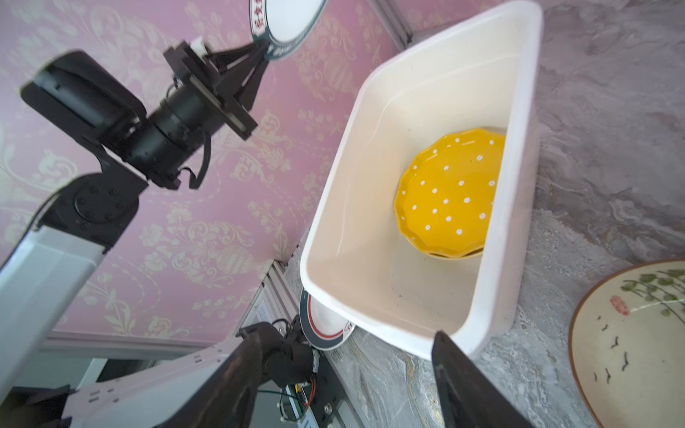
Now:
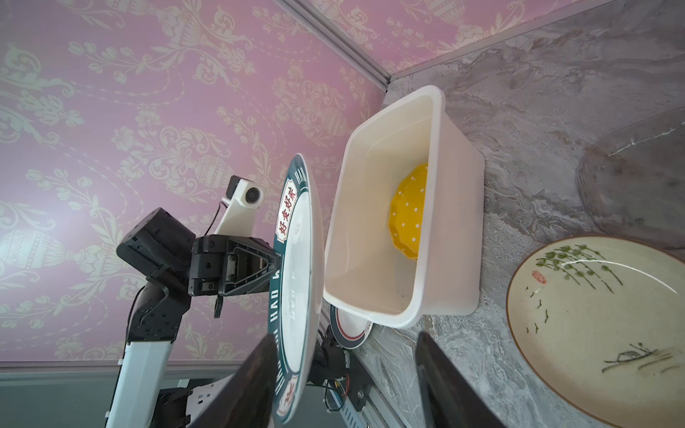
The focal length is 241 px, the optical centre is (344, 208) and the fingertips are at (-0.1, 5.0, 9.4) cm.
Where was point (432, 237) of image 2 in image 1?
[510, 227]
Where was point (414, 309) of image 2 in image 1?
[477, 329]
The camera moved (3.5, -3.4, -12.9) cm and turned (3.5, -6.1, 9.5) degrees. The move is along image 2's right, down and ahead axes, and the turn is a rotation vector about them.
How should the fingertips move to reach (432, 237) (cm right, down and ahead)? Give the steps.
Match in image 1: (510, 227)
Lens distortion: small
With the camera's turn undone = (510, 227) rotated by (-3.5, 6.1, -9.5) degrees = (554, 212)
Shift in x = 554 - 432 = 122 px
Pixels from centre = 554 - 344 = 210 px
Depth = (focal length × move right - pixels from centre × move ahead) / shift = (241 × 3.5 - 210 × (-12.9)) / 122 = (843.5 - (-2709)) / 122 = 3552.5 / 122 = 29.1 cm
Right of the camera ≈ 10.6 cm
Down from the camera ≈ 3.3 cm
From the fingertips = (right, down, depth) - fingertips = (10.6, 3.3, 29.1) - (-0.1, 5.0, 9.4) = (10.7, -1.7, 19.7) cm
Would the fingertips close on that exact spot? no
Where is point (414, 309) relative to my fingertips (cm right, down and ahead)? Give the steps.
Match in image 1: (477, 329)
Lens distortion: small
With the camera's turn undone = (477, 329) rotated by (-3.5, 6.1, -9.5) degrees = (540, 329)
Shift in x = 540 - 414 = 126 px
Pixels from centre = 540 - 344 = 196 px
Depth = (focal length × move right - pixels from centre × move ahead) / shift = (241 × 3.5 - 196 × (-12.9)) / 126 = (843.5 - (-2528.4)) / 126 = 3371.9 / 126 = 26.8 cm
Right of the camera ≈ 7.6 cm
Down from the camera ≈ 10.5 cm
From the fingertips = (right, down, depth) - fingertips = (7.6, 10.5, 26.8) - (-0.1, 5.0, 9.4) = (7.7, 5.5, 17.4) cm
Would the fingertips close on that exact spot? no
